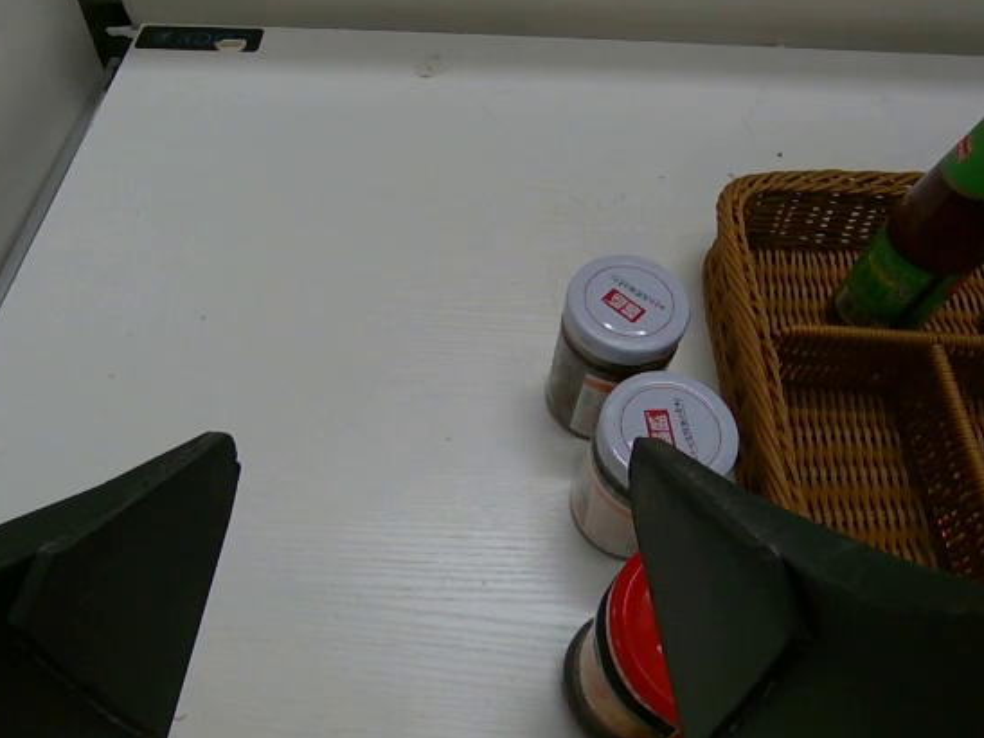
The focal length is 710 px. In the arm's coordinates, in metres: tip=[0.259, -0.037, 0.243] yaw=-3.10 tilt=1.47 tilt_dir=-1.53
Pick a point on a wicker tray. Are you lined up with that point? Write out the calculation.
Wicker tray: at (902, 438)
Going straight down, the gripper lands at: (428, 673)
Offset right in the picture ≈ 0.270 m
Offset up in the picture ≈ 0.126 m
Picture right, in the arm's axes = (cos(yaw), sin(yaw)) = (cos(-3.10), sin(-3.10)) = (-0.999, -0.042)
Picture up, in the arm's axes = (-sin(yaw), cos(yaw)) = (0.042, -0.999)
Move = offset right * picture right + offset up * picture up = 0.270 * (-0.999, -0.042) + 0.126 * (0.042, -0.999) = (-0.264, -0.137) m
Goal = tip + move = (0.259, -0.037) + (-0.264, -0.137) = (-0.005, -0.174) m
Distance to move = sqrt((-0.264)^2 + (-0.137)^2) = 0.297 m
Lined up (within 0.02 m)? 0.297 >= 0.02, so no
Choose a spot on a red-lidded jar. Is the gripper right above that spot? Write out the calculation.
Red-lidded jar: at (617, 688)
Going straight down, the gripper lands at: (428, 673)
Offset right in the picture ≈ 0.064 m
Offset up in the picture ≈ -0.026 m
Picture right, in the arm's axes = (cos(yaw), sin(yaw)) = (cos(-3.10), sin(-3.10)) = (-0.999, -0.042)
Picture up, in the arm's axes = (-sin(yaw), cos(yaw)) = (0.042, -0.999)
Move = offset right * picture right + offset up * picture up = 0.064 * (-0.999, -0.042) + (-0.026) * (0.042, -0.999) = (-0.065, 0.023) m
Goal = tip + move = (0.259, -0.037) + (-0.065, 0.023) = (0.194, -0.014) m
Distance to move = sqrt((-0.065)^2 + 0.023^2) = 0.069 m
Lined up (within 0.02 m)? 0.069 >= 0.02, so no
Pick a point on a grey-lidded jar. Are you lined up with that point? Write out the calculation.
Grey-lidded jar: at (625, 319)
Going straight down, the gripper lands at: (428, 673)
Offset right in the picture ≈ 0.091 m
Offset up in the picture ≈ 0.143 m
Picture right, in the arm's axes = (cos(yaw), sin(yaw)) = (cos(-3.10), sin(-3.10)) = (-0.999, -0.042)
Picture up, in the arm's axes = (-sin(yaw), cos(yaw)) = (0.042, -0.999)
Move = offset right * picture right + offset up * picture up = 0.091 * (-0.999, -0.042) + 0.143 * (0.042, -0.999) = (-0.085, -0.147) m
Goal = tip + move = (0.259, -0.037) + (-0.085, -0.147) = (0.174, -0.184) m
Distance to move = sqrt((-0.085)^2 + (-0.147)^2) = 0.170 m
Lined up (within 0.02 m)? 0.170 >= 0.02, so no
